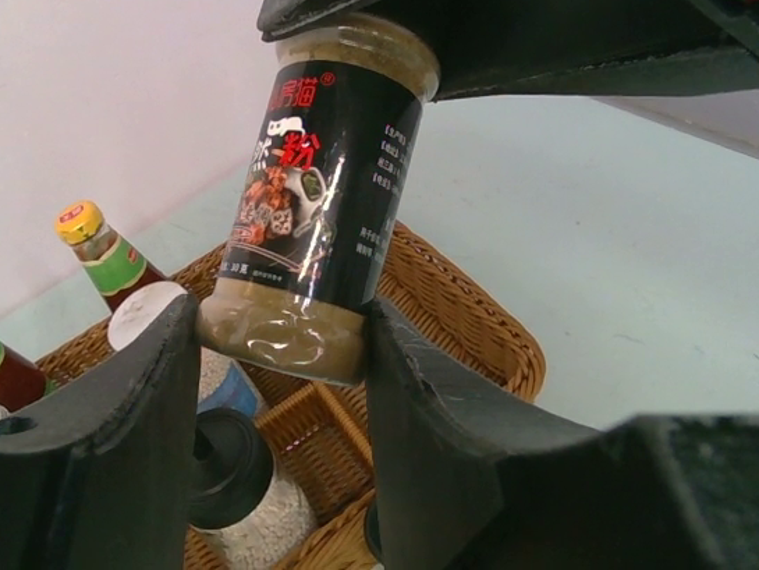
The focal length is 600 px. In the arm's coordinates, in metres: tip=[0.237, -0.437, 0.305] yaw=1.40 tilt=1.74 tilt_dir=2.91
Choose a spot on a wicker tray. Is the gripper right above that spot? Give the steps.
Wicker tray: pixel (311, 424)
Going straight down, the gripper lands at: (285, 308)
Offset right in the image ~ -0.071 m (measured parallel to the ground, though from here the point appears right of the landing spot)
Offset up in the image ~ 0.140 m (measured parallel to the ground, though from here the point appears below the landing spot)
Image right, in the arm's axes = (cos(yaw), sin(yaw)) = (cos(1.40), sin(1.40)) = (0.170, 0.985)
Image up, in the arm's axes = (-sin(yaw), cos(yaw)) = (-0.985, 0.170)
Move = offset right * image right + offset up * image up = -0.071 * (0.170, 0.985) + 0.140 * (-0.985, 0.170) = (-0.150, -0.046) m
Goal = tip + move = (0.237, -0.437) + (-0.150, -0.046) = (0.087, -0.483) m
Length of the move = sqrt((-0.150)**2 + (-0.046)**2) = 0.157 m
Lined up (within 0.02 m)? 0.157 >= 0.02, so no
